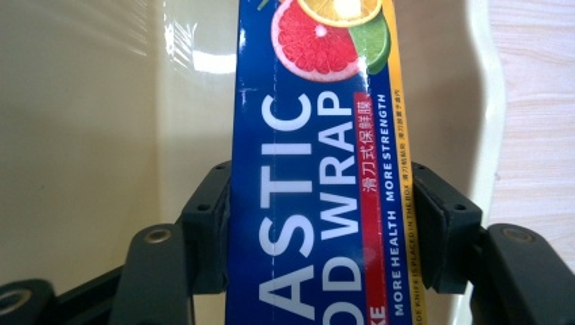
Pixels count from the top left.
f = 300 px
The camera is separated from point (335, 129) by 3.4 inches.
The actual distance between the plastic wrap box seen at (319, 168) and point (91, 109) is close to 4.5 inches.
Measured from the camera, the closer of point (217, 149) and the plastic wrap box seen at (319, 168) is the plastic wrap box seen at (319, 168).
